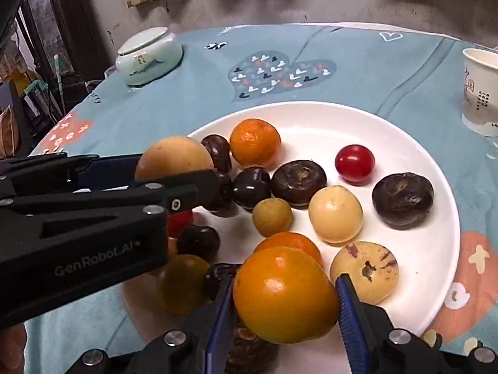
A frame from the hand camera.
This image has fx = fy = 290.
Input: If the dark purple fruit @ column 401, row 197 stays put and the bright orange @ column 283, row 296 is nudged sideways toward it, is the bright orange @ column 283, row 296 nudged right or left?
Options: right | left
Output: right
Input: If I flick the dark purple fruit @ column 401, row 197 sideways toward whichever left-or-right border of the image is closest, does it go right or left?
Options: left | right
Output: right
